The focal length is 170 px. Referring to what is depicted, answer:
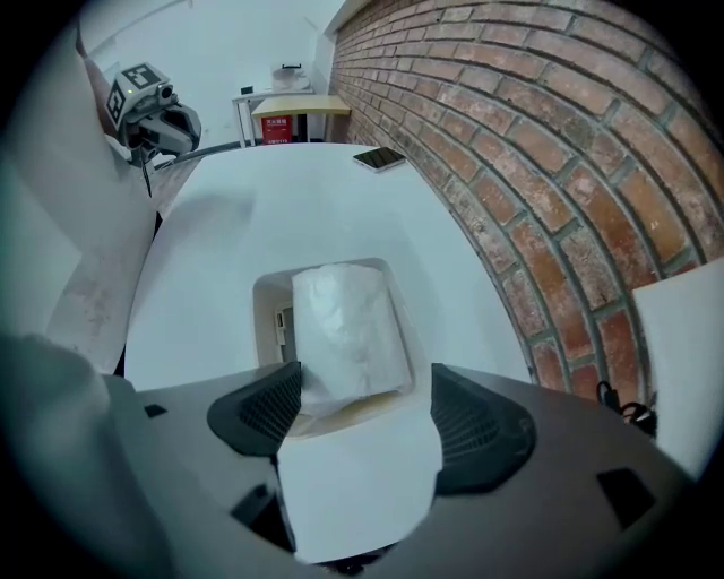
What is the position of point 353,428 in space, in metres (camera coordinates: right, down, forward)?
(-0.011, 0.146, 0.149)

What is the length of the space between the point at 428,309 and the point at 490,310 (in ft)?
0.421

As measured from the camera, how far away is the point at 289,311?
186 millimetres

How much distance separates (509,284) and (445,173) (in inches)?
11.21

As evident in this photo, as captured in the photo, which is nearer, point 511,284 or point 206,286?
point 206,286

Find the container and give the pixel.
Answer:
(264,317)

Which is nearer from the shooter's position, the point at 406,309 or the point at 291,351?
the point at 291,351

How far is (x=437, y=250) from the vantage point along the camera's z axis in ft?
0.932

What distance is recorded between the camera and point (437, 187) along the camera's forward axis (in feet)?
1.212

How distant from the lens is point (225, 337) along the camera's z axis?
0.527ft

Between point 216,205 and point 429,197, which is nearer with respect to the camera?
point 216,205

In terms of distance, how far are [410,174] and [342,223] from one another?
0.904 ft

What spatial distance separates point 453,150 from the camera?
0.295 meters

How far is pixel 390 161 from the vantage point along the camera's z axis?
38.5cm

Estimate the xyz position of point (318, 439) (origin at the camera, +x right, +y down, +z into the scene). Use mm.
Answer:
(-47, 155, 138)

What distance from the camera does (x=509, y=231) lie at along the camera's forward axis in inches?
9.17

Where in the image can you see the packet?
(346, 329)

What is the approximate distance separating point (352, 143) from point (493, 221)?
3.365 feet

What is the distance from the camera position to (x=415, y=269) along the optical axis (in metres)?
0.255
